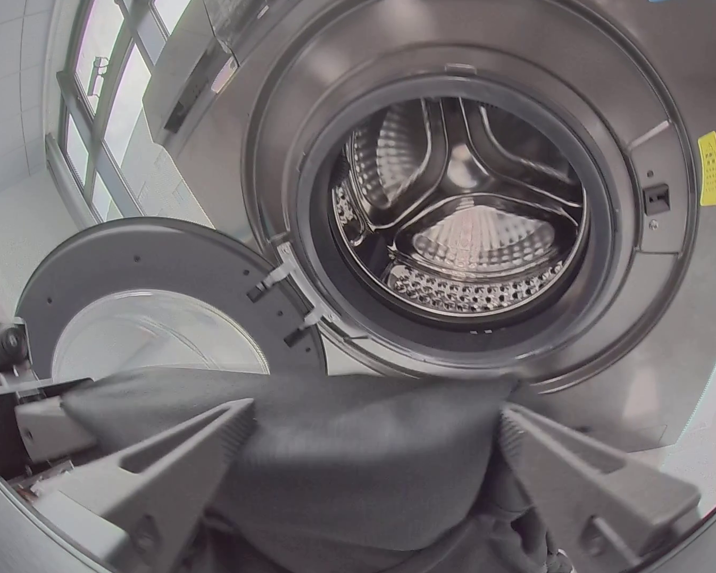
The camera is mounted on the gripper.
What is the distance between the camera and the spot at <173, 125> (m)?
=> 0.284 m
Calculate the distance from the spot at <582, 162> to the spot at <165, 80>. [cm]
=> 44.1 cm
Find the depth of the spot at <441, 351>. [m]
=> 0.343 m
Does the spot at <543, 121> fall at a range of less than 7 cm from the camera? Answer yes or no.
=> No
